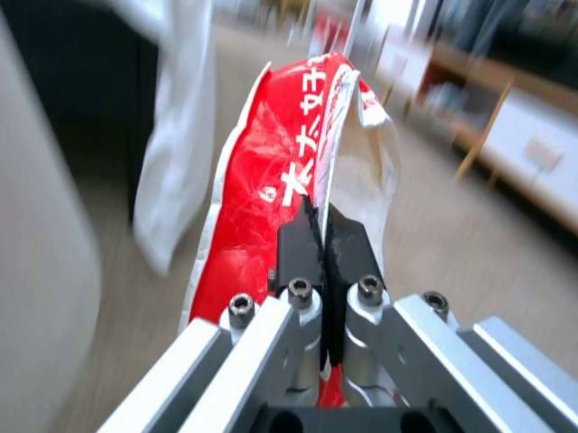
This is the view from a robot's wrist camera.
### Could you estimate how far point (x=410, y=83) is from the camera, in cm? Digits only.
170.4

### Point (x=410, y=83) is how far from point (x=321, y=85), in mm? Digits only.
1765

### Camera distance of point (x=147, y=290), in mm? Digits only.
531

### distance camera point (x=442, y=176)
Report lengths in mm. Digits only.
1382

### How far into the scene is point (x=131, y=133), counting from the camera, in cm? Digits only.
54.2

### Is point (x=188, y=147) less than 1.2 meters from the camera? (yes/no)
Yes

